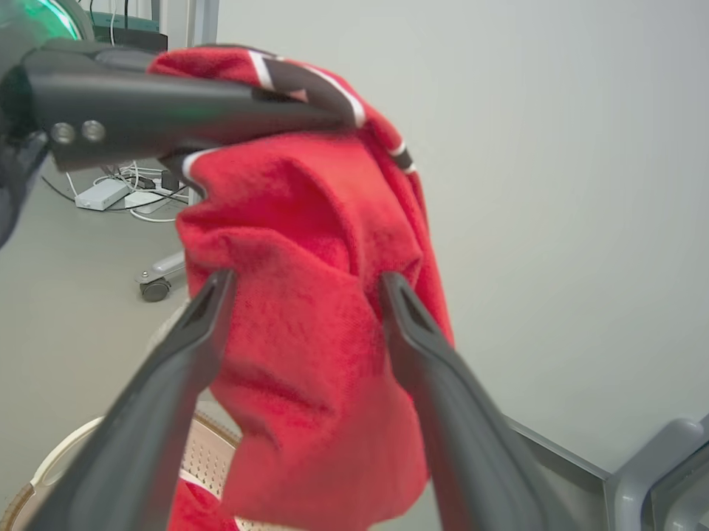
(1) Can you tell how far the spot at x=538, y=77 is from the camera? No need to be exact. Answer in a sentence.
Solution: It's 48 cm away.
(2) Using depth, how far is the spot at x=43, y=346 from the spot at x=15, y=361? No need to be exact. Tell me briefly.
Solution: Just about 5 cm.
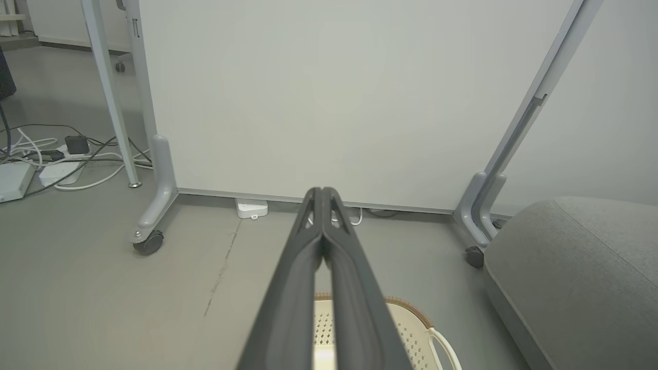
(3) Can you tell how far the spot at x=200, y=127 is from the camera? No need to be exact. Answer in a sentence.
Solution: It's 65 cm away.
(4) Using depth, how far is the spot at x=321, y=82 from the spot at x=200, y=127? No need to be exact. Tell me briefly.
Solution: Just about 33 cm.
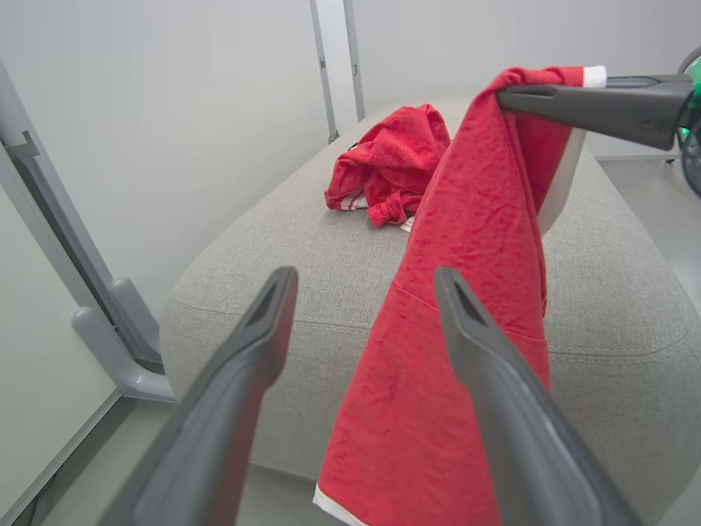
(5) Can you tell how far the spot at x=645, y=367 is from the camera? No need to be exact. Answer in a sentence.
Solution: It's 24 cm away.
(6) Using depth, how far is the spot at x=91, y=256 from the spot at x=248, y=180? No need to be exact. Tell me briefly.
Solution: Just about 45 cm.
